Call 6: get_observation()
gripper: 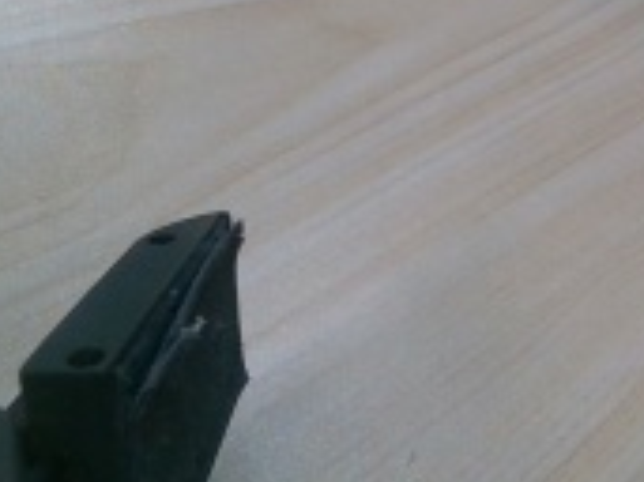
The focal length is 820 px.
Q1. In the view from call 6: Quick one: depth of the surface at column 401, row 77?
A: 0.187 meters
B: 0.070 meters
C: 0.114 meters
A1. A

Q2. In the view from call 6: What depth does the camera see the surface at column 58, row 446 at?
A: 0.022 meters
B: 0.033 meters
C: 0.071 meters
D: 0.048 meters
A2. C

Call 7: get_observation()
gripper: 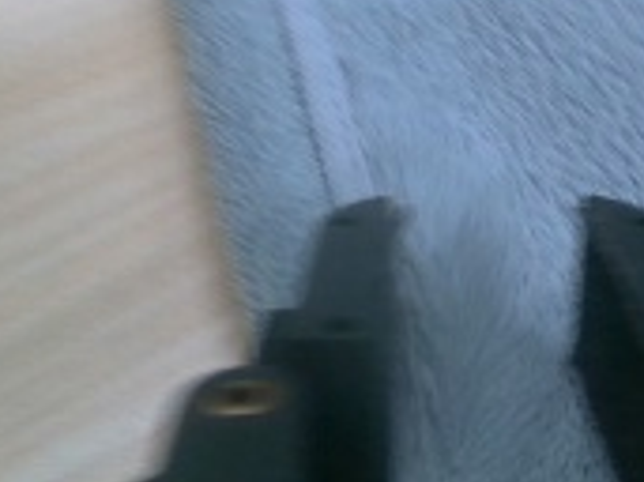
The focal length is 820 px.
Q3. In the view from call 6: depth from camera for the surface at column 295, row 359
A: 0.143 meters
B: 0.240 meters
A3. A

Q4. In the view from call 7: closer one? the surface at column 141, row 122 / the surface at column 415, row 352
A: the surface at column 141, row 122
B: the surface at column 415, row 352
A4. B

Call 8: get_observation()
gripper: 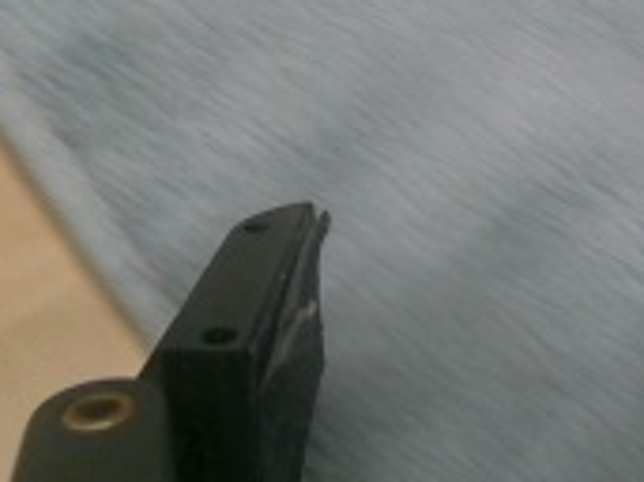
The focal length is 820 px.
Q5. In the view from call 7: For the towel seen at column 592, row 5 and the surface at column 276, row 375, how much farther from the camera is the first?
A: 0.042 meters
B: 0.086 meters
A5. B

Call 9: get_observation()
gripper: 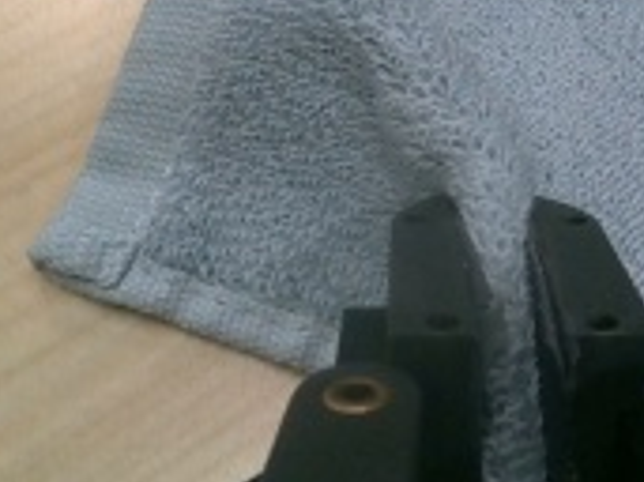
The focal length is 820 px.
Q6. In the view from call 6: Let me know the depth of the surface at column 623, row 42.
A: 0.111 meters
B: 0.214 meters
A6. B

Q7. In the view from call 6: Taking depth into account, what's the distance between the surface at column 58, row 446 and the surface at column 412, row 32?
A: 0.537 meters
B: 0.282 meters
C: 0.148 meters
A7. C

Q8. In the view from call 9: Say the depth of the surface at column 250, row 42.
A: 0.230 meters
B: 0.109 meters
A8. B

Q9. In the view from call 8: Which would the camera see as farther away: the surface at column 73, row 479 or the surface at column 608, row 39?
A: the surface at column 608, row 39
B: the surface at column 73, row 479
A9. A

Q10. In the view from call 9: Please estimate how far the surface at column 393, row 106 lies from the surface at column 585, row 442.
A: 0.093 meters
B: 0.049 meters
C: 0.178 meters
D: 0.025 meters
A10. B

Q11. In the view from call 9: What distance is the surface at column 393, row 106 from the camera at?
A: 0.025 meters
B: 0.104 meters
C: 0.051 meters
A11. B

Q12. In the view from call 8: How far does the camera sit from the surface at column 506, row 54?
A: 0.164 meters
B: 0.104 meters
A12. A

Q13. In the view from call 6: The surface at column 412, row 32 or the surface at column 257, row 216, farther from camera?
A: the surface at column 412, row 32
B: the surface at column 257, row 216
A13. A

